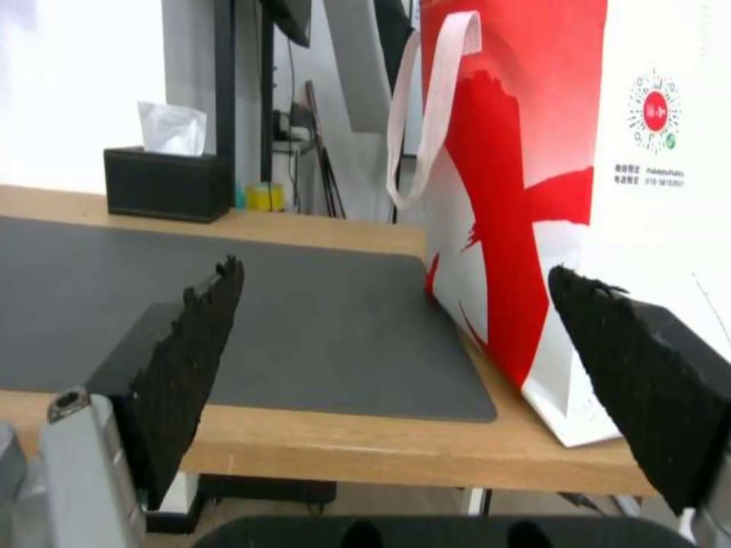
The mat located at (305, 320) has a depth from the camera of 0.419 metres.
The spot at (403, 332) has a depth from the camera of 0.418 metres.
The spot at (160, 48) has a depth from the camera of 0.790 metres.
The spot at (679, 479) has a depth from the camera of 0.077 metres.
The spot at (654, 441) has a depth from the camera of 0.084 metres.
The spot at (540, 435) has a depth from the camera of 0.296 metres.
